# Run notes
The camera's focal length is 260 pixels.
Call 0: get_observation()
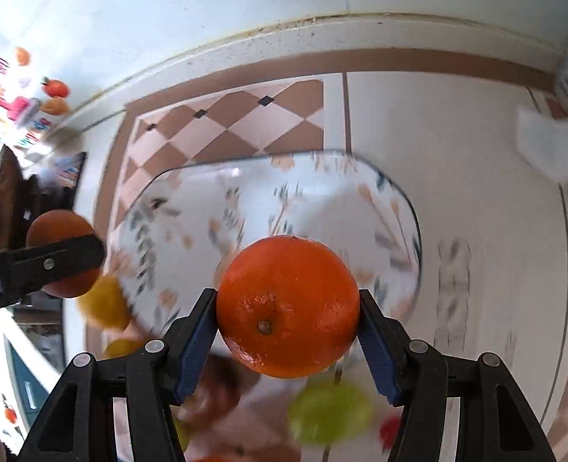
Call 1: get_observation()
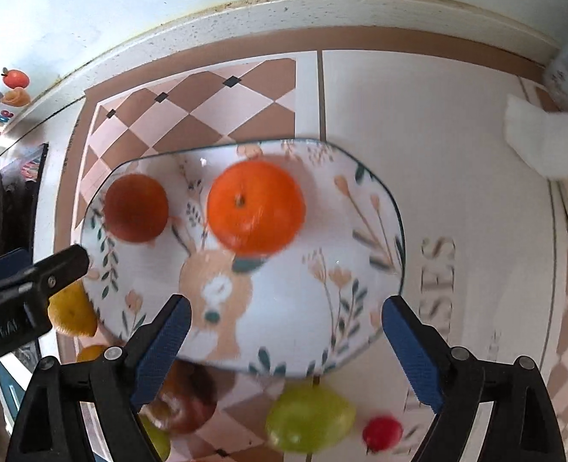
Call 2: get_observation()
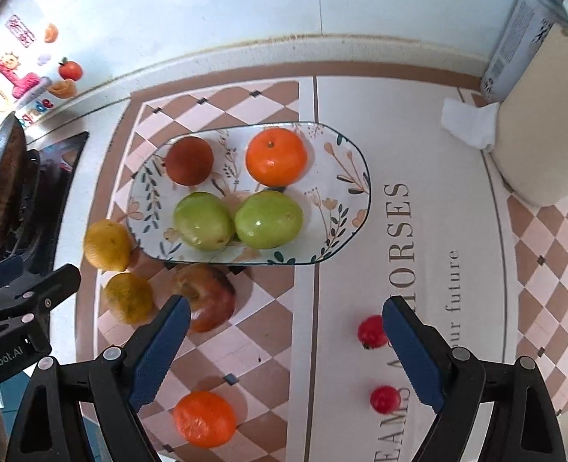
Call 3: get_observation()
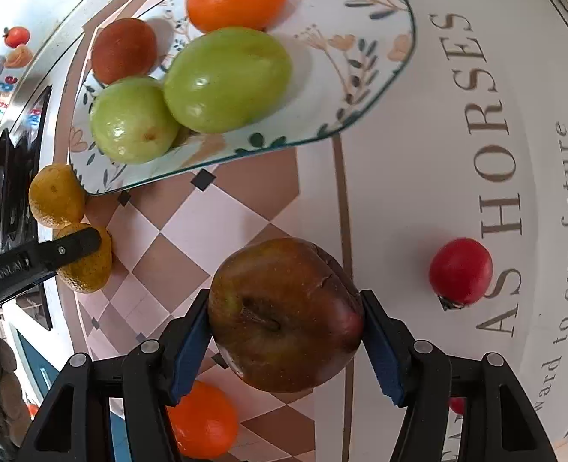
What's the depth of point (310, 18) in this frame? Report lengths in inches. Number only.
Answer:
4.9
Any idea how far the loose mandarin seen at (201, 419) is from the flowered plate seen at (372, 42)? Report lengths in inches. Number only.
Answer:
9.5
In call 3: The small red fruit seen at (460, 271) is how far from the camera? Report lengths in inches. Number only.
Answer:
3.8
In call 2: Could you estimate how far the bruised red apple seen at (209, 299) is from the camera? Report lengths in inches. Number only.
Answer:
8.6
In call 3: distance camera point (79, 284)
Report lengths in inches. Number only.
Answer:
6.1
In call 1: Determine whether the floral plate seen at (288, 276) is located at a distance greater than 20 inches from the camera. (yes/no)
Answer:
no
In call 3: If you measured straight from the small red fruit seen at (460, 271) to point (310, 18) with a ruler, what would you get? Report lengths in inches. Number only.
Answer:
6.4
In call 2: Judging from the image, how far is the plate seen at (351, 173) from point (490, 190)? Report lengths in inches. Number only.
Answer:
7.5
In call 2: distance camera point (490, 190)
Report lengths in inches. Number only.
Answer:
10.1
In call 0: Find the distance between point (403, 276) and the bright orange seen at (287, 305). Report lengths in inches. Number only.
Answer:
4.5
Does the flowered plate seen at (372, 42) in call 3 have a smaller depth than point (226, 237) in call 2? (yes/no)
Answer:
yes
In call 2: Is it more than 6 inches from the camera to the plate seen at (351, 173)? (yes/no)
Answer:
yes
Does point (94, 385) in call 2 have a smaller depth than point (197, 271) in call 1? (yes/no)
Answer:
yes
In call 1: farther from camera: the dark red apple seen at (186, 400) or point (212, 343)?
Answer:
point (212, 343)
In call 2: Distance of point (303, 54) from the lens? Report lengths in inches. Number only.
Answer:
13.0
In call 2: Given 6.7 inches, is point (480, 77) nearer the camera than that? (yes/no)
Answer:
no
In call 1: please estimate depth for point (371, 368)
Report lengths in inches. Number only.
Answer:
6.9
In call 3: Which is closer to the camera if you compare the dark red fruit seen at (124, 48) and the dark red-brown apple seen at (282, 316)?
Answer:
dark red-brown apple
